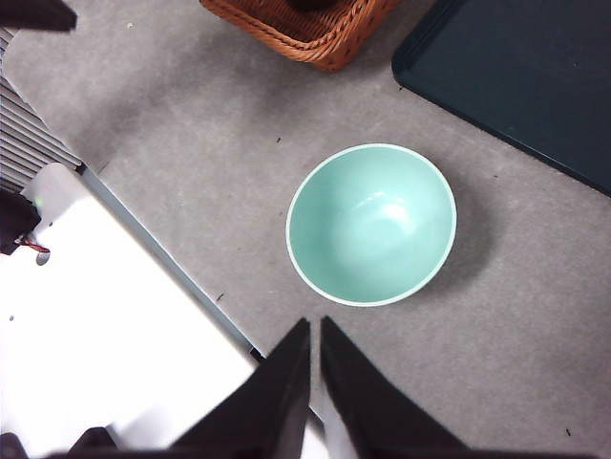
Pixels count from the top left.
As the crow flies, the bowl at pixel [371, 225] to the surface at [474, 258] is 8.3 centimetres.
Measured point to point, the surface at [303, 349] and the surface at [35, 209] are 50.3 centimetres apart.
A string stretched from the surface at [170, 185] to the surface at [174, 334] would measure 15.0 centimetres.
